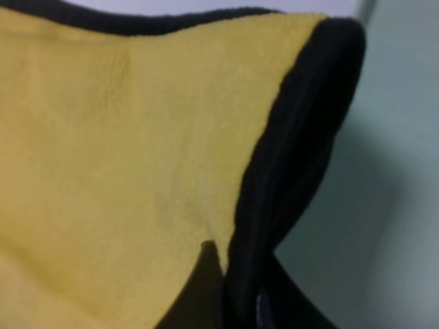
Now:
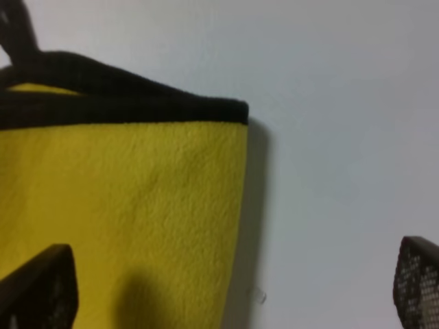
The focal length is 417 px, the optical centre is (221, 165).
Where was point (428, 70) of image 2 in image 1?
out of view
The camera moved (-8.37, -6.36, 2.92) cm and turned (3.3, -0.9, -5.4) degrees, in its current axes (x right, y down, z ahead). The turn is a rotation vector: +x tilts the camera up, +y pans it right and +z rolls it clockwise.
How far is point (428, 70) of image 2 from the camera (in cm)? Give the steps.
In image 1: out of view, so can't triangulate
Depth ≈ 17.5 cm
